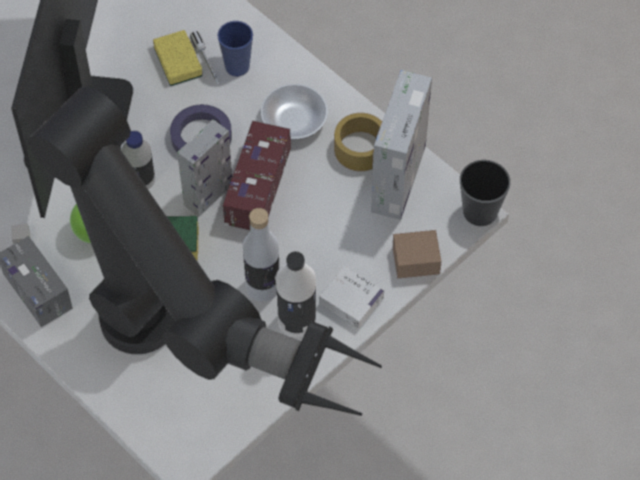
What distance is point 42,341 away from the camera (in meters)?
2.88

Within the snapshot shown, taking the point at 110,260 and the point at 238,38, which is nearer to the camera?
the point at 110,260

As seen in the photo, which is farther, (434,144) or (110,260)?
(434,144)

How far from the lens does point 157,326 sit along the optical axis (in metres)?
2.85

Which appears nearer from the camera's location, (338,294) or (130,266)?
(130,266)

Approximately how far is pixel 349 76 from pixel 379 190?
4.000ft

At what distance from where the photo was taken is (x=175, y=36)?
317.9 cm

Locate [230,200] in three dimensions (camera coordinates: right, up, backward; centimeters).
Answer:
(-15.5, 6.9, -294.5)

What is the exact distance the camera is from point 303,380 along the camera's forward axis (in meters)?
2.46

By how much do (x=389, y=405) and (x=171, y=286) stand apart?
50.48 inches

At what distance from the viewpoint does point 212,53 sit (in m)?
3.19

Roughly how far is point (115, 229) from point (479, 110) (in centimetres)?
175.7

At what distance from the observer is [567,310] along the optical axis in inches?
149.04

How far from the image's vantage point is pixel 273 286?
9.468ft

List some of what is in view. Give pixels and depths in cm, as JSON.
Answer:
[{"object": "bottle", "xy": [295, 295], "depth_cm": 275.6}, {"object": "bowl", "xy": [295, 109], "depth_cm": 312.0}]

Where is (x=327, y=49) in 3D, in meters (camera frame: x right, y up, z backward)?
(0.018, 0.468, -4.161)

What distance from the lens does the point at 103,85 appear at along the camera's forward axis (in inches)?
123.66

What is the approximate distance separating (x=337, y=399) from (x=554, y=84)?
1.00m
